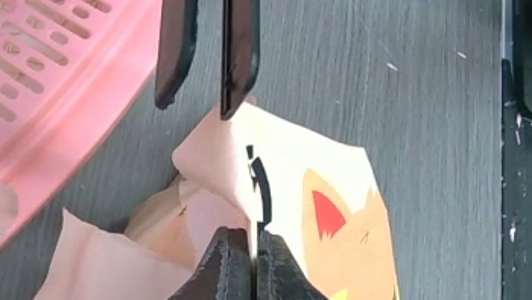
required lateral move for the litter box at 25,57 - Left
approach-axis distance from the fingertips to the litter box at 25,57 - 75 mm
